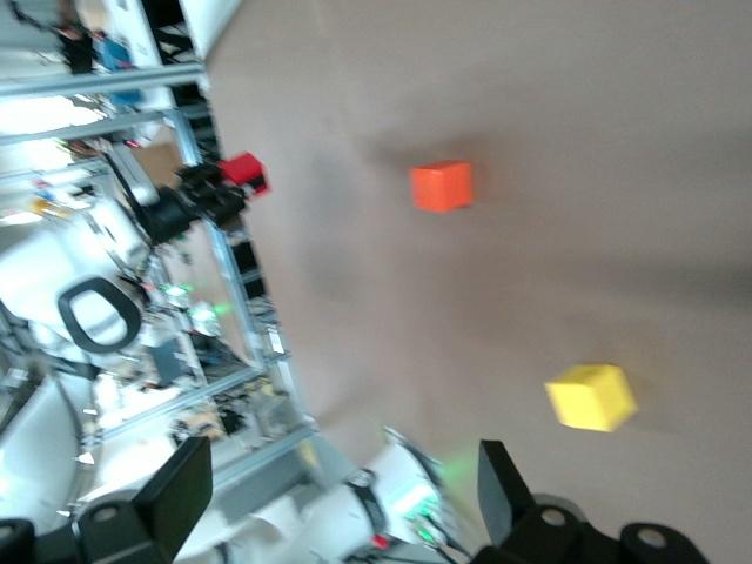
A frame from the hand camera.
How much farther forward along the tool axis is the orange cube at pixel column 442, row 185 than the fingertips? about 362mm
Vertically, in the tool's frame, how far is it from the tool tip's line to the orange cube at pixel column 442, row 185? up by 129mm
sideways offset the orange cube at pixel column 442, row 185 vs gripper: right by 85mm
